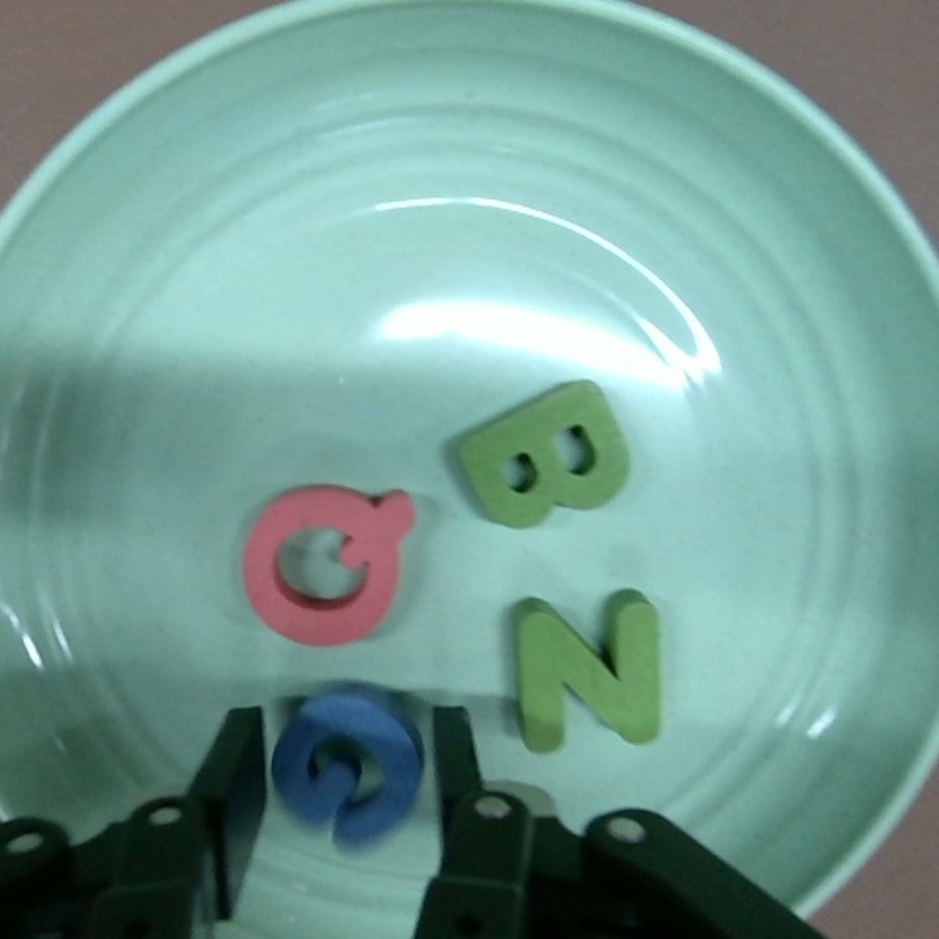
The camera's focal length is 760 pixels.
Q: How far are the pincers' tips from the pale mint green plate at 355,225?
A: 4.3 inches
